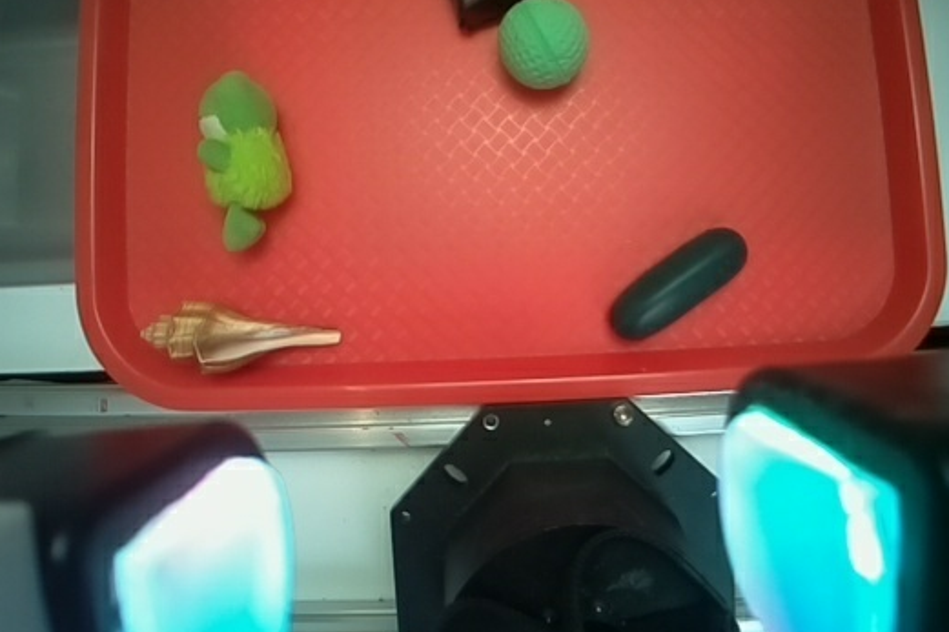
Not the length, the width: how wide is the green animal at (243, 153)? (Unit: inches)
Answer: About 1.3in.
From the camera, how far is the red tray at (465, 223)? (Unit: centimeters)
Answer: About 29.1cm.
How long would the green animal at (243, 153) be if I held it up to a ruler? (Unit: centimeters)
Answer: About 7.0cm.
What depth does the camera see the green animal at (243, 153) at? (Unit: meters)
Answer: About 0.255m.
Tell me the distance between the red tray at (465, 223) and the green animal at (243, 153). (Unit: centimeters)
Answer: About 10.4cm.
